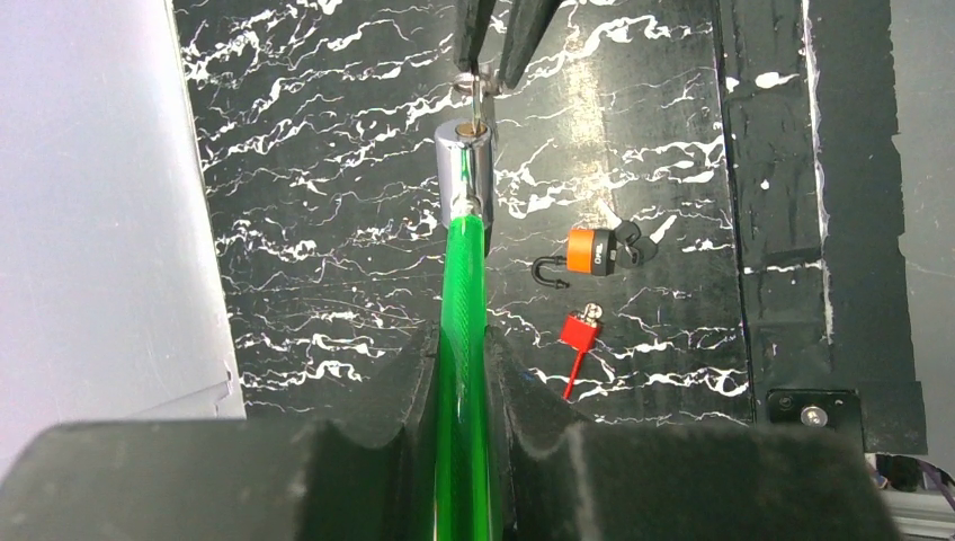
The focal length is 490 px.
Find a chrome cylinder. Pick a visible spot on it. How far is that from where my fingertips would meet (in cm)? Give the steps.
Where the fingertips would meet: pixel (460, 333), depth ≈ 14.9 cm
Chrome cylinder: pixel (465, 152), depth ≈ 16.7 cm
Ahead = object depth − fingertip depth = 16.7 − 14.9 = 1.8 cm
Right of the fingertips ≈ 0.1 cm
Down from the fingertips ≈ -6.0 cm
Distance = √(ahead² + right² + down²) = √(1.8² + 0.1² + (-6.0)²) = 6.3 cm
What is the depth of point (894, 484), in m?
0.422
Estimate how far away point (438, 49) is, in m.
0.548
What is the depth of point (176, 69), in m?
0.730
